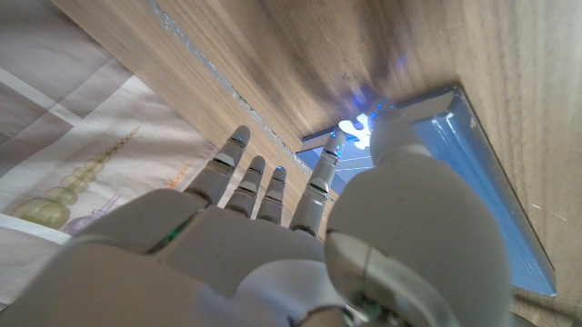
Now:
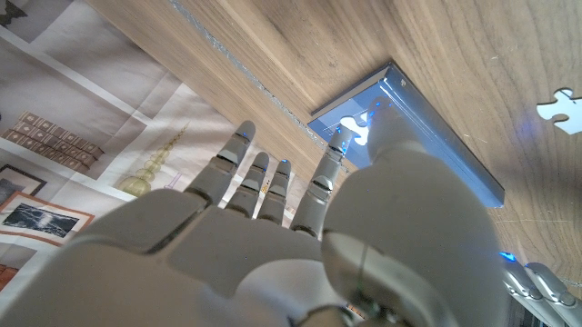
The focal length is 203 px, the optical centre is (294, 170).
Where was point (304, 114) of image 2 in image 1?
[292, 138]
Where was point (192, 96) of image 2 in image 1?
[147, 94]
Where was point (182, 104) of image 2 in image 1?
[131, 102]
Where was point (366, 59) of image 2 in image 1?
[408, 75]
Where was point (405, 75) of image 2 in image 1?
[473, 112]
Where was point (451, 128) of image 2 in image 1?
[515, 193]
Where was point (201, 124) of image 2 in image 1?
[156, 131]
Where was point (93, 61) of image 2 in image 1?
out of view
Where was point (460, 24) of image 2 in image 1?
out of view
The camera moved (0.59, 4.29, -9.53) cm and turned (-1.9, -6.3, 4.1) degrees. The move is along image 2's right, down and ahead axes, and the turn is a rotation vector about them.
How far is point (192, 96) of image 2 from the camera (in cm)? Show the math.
Same point in image 1: (147, 94)
Lens distortion: small
With the camera's turn undone = (147, 94) rotated by (1.9, 6.3, -4.1) degrees = (172, 101)
Parallax in x = 172 − 192 = -20 px
Pixels from centre = 172 − 294 = -122 px
Depth = (focal length × move right − pixels from centre × move ahead) ÷ parallax = (203 × 0.59 − (-122) × (-9.53)) ÷ (-20) = (119.77 − 1162.66) ÷ (-20) = -1042.89 ÷ (-20) = 52.1 cm
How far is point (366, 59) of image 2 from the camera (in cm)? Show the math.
Same point in image 1: (408, 75)
Lens distortion: small, but non-square pixels can throw off triangulation
Depth ≈ 21.3 cm
